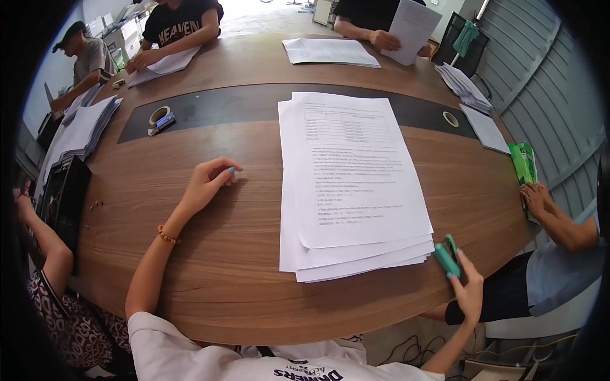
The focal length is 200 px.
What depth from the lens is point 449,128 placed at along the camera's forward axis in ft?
1.642

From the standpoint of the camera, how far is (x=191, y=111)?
394 millimetres

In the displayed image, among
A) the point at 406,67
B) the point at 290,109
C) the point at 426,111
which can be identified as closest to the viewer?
the point at 290,109

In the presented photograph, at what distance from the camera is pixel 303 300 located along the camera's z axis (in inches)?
10.45

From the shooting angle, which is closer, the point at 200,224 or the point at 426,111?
the point at 200,224

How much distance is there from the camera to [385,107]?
369mm

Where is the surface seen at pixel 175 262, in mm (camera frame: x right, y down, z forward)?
(-236, 119, 261)

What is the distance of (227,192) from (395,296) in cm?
33.9

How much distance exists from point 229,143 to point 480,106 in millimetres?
1033

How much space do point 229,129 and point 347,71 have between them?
1.356ft

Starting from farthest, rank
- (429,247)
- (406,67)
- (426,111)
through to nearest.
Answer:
(406,67) → (426,111) → (429,247)

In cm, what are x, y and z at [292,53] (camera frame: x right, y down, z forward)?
(-7.0, -46.5, 53.2)

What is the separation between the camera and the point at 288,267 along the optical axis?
227mm

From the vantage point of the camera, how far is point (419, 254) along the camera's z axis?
0.251 metres

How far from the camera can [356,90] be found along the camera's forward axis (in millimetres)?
486

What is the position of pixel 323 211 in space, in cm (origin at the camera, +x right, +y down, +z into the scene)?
(1.4, 2.5, 26.5)

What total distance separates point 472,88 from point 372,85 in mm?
639

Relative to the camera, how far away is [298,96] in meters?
0.352

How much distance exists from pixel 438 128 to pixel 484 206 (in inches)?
10.75

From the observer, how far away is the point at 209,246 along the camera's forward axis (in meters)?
0.281

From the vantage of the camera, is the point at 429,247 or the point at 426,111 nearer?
the point at 429,247

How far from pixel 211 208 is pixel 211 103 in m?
0.282
